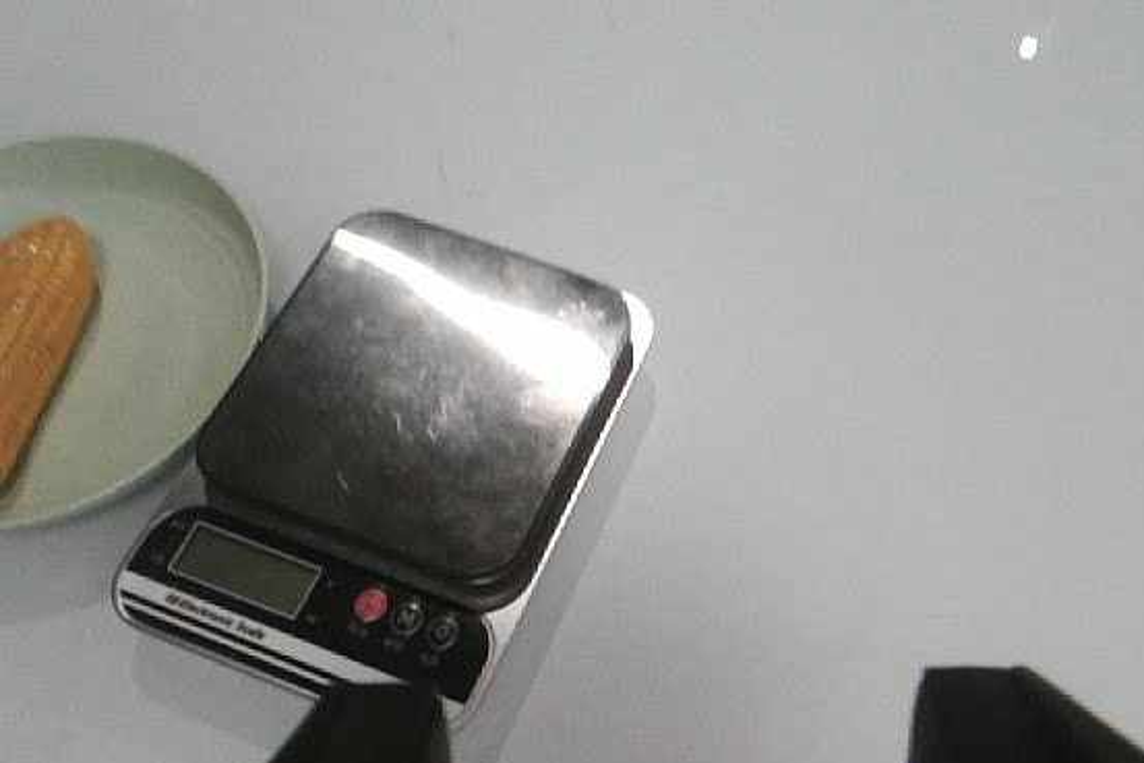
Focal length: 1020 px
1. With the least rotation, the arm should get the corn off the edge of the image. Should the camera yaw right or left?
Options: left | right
right
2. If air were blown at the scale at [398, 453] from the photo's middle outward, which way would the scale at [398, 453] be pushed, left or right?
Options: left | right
left
